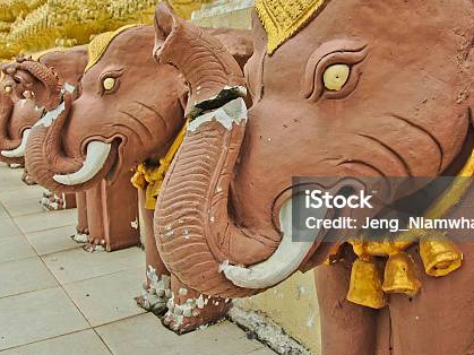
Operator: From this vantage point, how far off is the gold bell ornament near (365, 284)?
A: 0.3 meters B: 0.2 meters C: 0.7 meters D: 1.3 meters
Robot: D: 1.3 meters
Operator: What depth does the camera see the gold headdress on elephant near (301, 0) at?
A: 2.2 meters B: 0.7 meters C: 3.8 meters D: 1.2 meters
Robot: D: 1.2 meters
